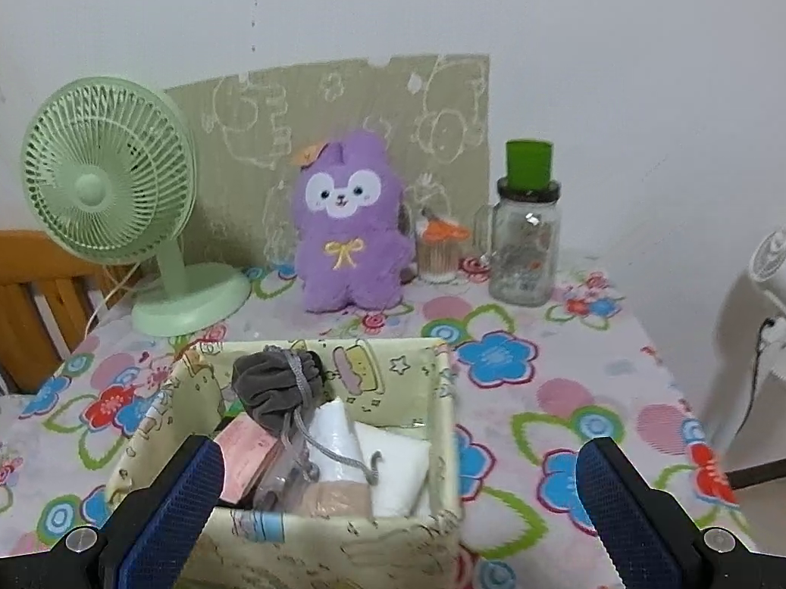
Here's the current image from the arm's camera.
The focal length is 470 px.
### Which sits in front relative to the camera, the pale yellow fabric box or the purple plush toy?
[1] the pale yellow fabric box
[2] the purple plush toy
1

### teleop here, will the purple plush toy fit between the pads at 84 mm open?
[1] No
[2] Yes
1

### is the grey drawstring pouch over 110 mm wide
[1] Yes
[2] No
2

